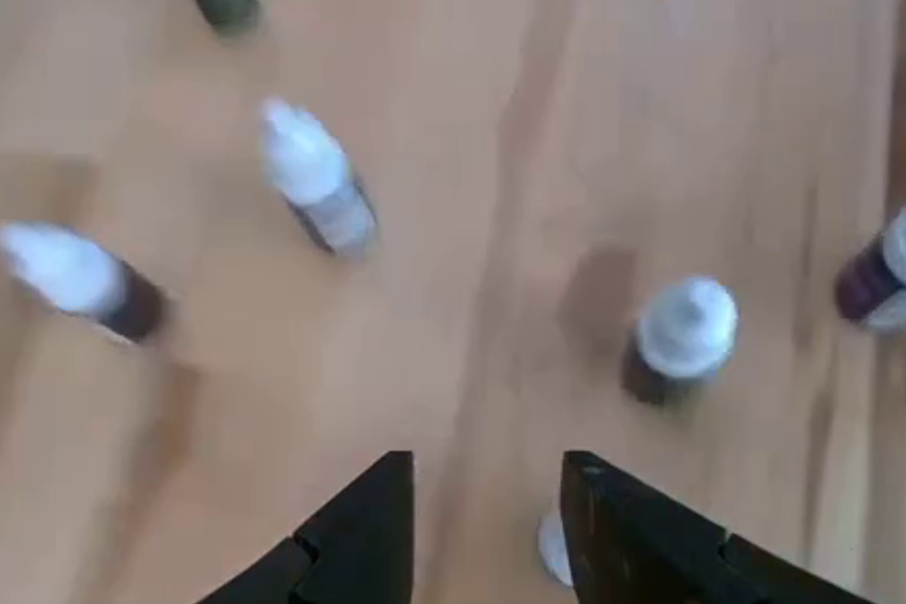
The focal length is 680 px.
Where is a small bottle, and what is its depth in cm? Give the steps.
Pixel: (307, 162)
Endpoints: (284, 197), (345, 153)
Size in pixels = √((345 − 284)² + (197 − 153)²) = 75 px
Physical size ≈ 1.8 cm
Depth = focal length × physical size ÷ size in pixels = 680 × 1.8 ÷ 75 = 16.3 cm
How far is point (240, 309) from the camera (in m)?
0.19
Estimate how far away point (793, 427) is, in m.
0.16
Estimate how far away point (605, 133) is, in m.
0.19
